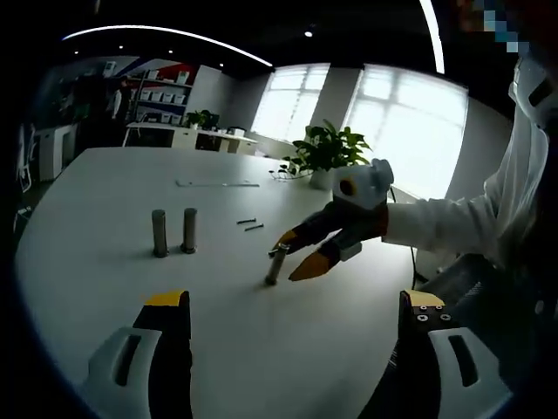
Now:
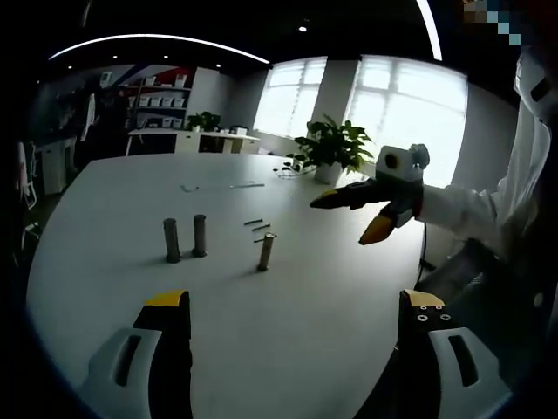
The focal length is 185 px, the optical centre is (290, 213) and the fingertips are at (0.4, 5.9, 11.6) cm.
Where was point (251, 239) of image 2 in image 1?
[243, 239]
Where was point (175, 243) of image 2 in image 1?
[163, 236]
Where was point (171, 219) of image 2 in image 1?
[160, 210]
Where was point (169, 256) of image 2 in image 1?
[156, 250]
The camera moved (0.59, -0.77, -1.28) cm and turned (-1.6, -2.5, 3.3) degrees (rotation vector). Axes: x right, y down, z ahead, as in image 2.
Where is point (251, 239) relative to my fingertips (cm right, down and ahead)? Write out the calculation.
Match in image 1: (243, 239)
Lens distortion: small
Without the rotation = (243, 239) rotated by (1.6, 2.5, -3.3) degrees = (253, 236)
Shift in y = 236 - 239 = -3 px, too small to triangulate
Depth ≈ 34.3 cm
Right of the camera ≈ -7.5 cm
Down from the camera ≈ 5.0 cm
Offset = (right, down, depth) - fingertips = (-7.5, 5.0, 34.3) - (0.4, 5.9, 11.6) = (-7.9, -0.9, 22.7) cm
Between the fingers? no
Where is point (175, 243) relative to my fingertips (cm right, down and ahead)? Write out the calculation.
Match in image 1: (163, 236)
Lens distortion: too large to triangulate
Depth ≈ 22.4 cm
Right of the camera ≈ -16.4 cm
Down from the camera ≈ 4.2 cm
Offset = (right, down, depth) - fingertips = (-16.4, 4.2, 22.4) - (0.4, 5.9, 11.6) = (-16.8, -1.7, 10.8) cm
Between the fingers? no
